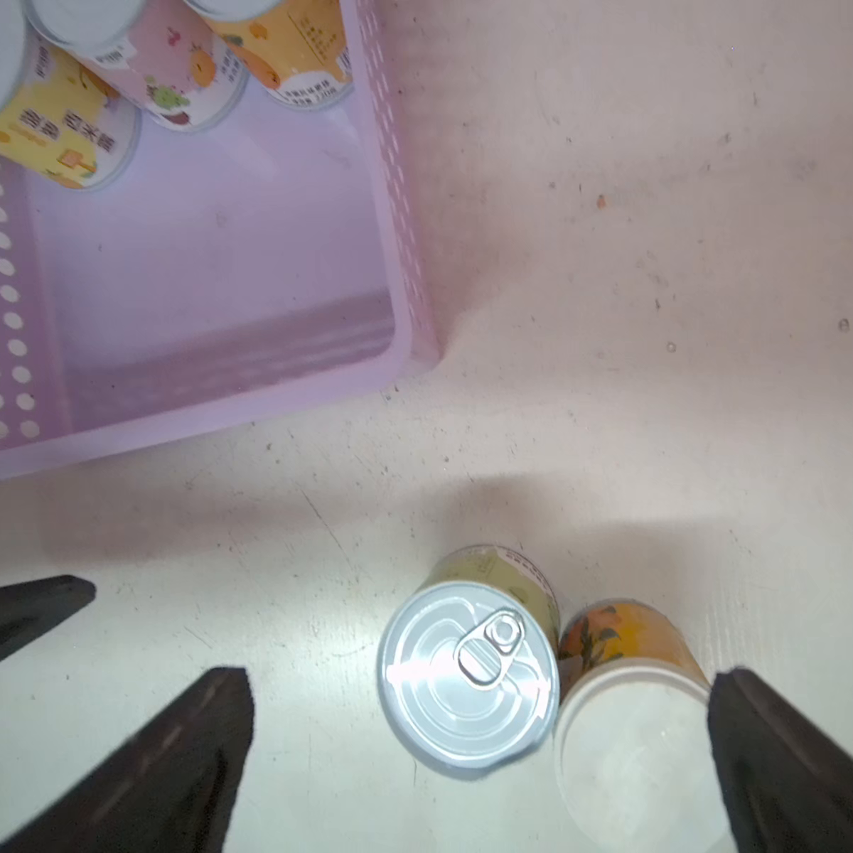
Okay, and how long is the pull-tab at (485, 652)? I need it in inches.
about 1.3 inches
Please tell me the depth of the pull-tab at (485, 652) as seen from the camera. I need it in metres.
about 0.194 metres
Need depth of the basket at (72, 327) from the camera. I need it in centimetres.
about 29.2 centimetres
